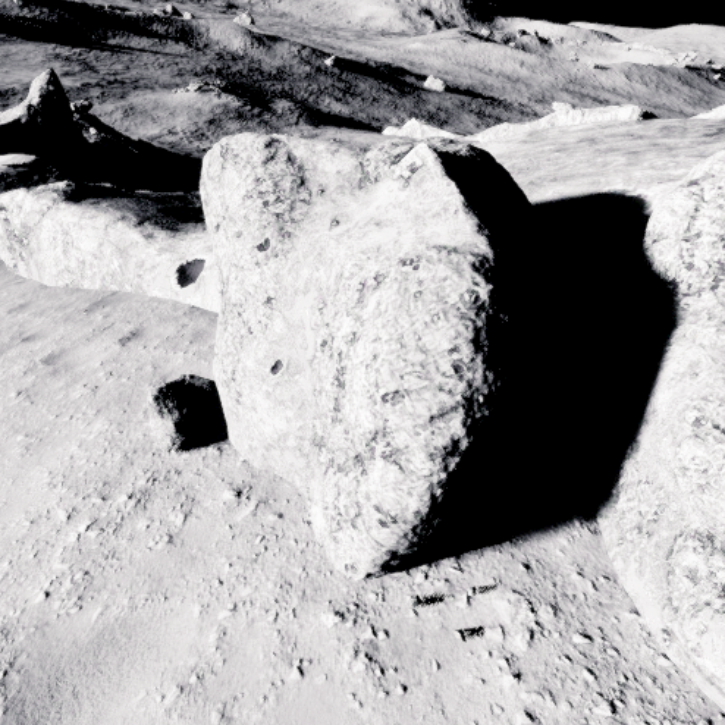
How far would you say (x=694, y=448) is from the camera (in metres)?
2.07

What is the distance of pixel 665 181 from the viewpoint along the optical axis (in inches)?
140

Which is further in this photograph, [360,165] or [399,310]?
[360,165]

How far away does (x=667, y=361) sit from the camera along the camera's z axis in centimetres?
249

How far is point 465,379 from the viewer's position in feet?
6.88

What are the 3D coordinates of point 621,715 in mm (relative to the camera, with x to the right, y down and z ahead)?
(1048, 1411, 1902)

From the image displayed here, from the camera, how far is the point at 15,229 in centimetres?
1146

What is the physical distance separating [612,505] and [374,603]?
4.68ft

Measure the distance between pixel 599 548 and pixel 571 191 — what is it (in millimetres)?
3054

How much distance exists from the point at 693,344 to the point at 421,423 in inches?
62.2

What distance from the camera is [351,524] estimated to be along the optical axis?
265 centimetres

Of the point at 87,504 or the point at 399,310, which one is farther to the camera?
the point at 87,504

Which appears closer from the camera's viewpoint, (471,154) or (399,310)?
(399,310)

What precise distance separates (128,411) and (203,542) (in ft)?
8.10

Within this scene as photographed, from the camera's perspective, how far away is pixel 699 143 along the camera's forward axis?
444cm

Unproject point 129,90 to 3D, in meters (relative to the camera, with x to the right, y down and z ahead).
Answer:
(-25.15, -29.85, 51.67)

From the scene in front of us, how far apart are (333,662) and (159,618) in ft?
3.66

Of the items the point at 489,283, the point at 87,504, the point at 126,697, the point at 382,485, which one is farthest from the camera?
the point at 87,504

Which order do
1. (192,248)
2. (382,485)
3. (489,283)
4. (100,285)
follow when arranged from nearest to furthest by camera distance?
(489,283) < (382,485) < (192,248) < (100,285)

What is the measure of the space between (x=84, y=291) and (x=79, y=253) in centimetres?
93

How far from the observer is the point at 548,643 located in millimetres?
2196

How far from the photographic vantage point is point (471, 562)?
2645 mm

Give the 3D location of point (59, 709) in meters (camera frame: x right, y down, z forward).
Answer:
(-1.47, 1.69, 2.57)
